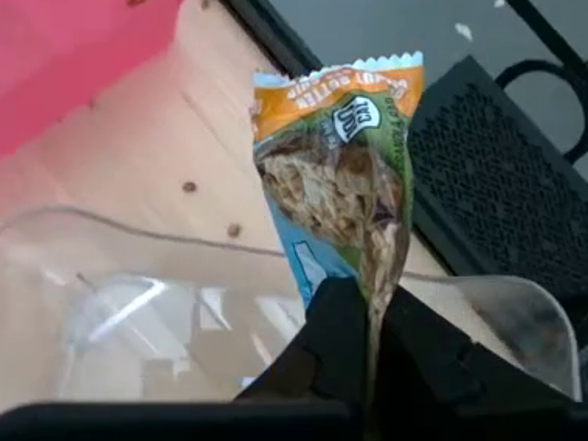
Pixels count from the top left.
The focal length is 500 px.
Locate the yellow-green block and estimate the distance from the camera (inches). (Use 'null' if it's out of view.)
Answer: null
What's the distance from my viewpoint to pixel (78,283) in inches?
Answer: 11.5 inches.
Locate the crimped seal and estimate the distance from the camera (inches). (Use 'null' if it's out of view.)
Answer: (345,79), 4.2 inches
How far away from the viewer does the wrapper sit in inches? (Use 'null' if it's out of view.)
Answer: 3.8 inches.
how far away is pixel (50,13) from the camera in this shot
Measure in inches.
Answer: 13.0 inches.
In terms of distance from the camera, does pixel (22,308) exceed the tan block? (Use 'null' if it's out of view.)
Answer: null
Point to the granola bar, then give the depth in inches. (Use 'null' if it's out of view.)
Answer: (337,163), 4.1 inches
